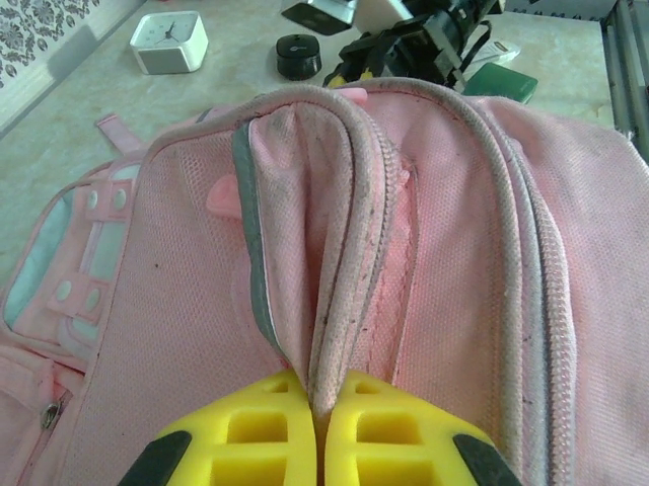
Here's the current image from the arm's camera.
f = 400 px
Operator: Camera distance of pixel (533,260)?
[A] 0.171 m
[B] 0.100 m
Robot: [B] 0.100 m
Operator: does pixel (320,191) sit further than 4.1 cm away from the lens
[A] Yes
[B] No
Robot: [A] Yes
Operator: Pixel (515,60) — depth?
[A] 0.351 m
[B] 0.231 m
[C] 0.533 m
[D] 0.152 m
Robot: [C] 0.533 m
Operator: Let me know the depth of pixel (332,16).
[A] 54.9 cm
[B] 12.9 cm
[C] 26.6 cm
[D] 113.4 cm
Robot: [C] 26.6 cm
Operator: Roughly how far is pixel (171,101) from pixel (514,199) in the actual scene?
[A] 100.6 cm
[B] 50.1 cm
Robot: [B] 50.1 cm
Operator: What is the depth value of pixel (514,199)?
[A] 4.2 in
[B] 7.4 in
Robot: [A] 4.2 in
